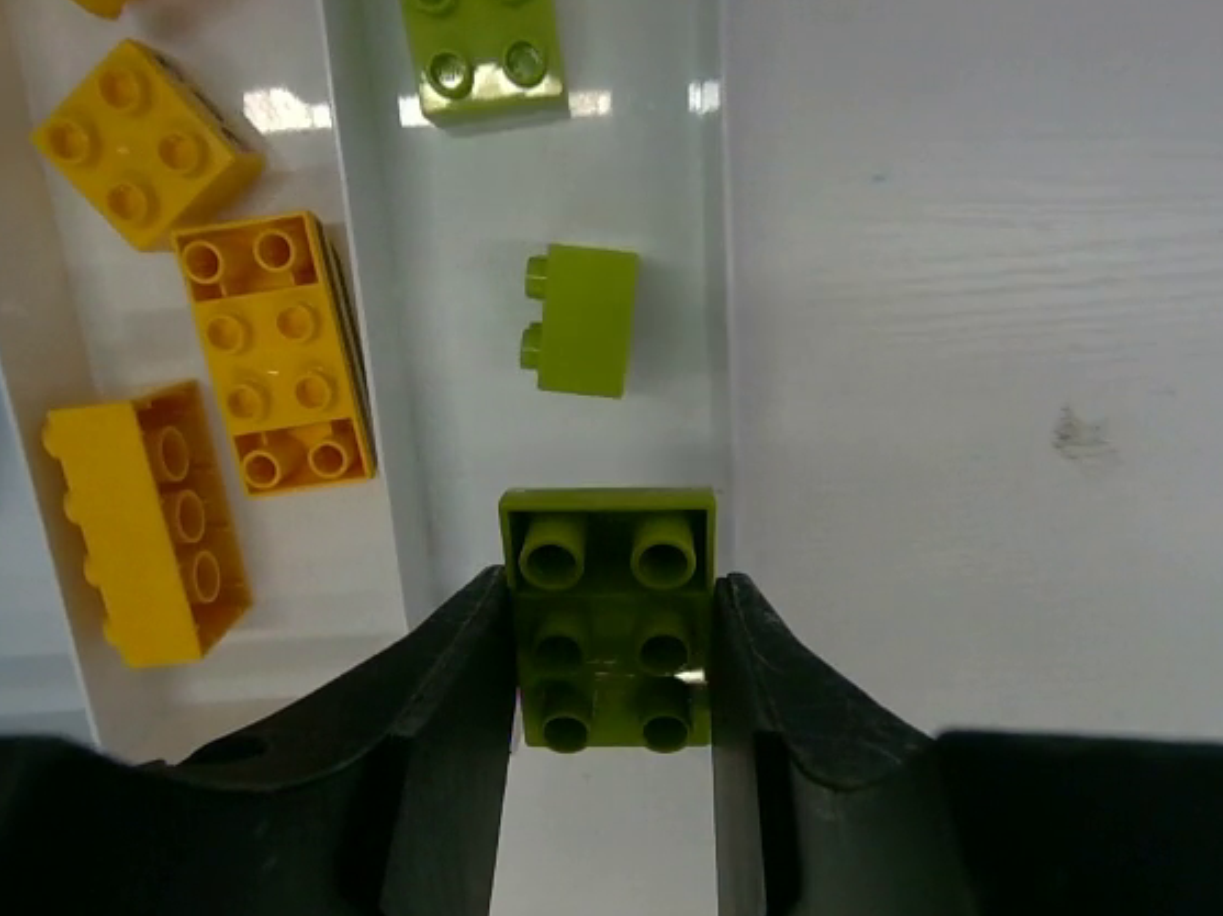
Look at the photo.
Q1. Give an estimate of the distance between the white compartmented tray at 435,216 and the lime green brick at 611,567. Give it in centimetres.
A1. Around 11.4 centimetres, point to point.

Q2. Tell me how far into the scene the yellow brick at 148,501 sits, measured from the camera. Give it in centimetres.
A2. I'd say 19.0 centimetres.

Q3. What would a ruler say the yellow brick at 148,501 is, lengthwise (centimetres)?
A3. 6.3 centimetres, roughly.

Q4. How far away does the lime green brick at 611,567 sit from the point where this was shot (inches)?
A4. It's roughly 5.3 inches from the lens.

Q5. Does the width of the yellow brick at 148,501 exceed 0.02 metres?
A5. yep

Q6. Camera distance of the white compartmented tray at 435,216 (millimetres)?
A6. That's 205 millimetres.

